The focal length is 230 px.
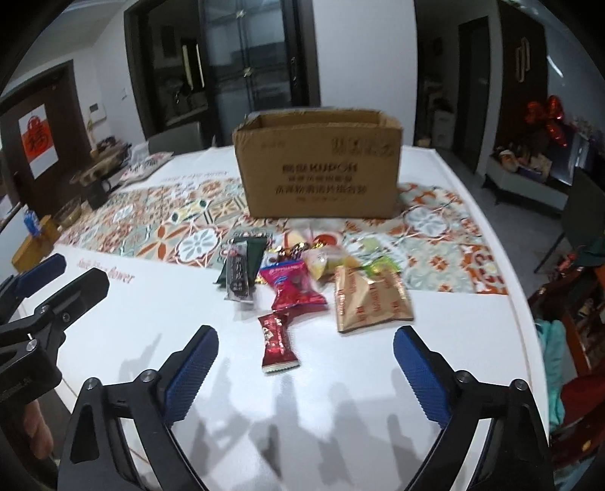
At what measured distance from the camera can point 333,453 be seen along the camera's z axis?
14.3 cm

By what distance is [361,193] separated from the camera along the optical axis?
321 mm

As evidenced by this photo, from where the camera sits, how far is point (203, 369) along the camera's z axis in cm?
9.0

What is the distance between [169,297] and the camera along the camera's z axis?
0.273 meters

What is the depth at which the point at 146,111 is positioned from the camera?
4.466ft

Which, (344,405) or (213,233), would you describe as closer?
(344,405)

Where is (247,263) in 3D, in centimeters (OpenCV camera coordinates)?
(-7.5, 0.4, 28.8)

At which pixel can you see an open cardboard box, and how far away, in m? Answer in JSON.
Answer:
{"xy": [317, 170], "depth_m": 0.302}

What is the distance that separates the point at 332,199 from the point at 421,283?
0.172 meters

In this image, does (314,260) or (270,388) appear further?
(314,260)

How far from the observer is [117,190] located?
0.668m

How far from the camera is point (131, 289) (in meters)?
0.287

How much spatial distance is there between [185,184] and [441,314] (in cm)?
63.0

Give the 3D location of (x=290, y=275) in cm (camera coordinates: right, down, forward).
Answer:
(-1.7, 1.7, 25.5)

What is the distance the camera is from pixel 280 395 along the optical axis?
185 millimetres

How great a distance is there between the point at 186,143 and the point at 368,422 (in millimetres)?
1125

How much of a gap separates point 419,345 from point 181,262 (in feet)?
1.098

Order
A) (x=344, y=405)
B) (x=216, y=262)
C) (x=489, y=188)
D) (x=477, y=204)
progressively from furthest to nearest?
(x=489, y=188), (x=477, y=204), (x=216, y=262), (x=344, y=405)
